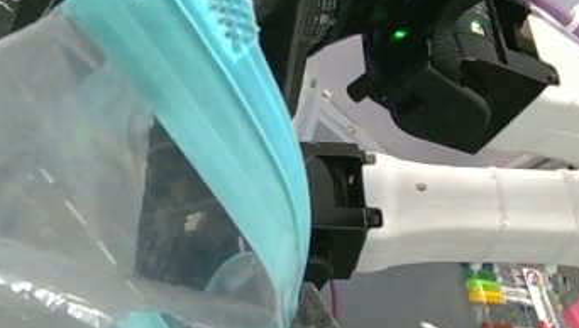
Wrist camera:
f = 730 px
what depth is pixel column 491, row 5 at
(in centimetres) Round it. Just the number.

35

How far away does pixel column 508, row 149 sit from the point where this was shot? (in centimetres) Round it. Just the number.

37

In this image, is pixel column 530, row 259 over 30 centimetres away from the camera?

yep

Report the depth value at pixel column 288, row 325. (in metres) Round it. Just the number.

0.11

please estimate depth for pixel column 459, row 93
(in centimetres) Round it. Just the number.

33

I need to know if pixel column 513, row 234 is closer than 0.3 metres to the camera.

nope

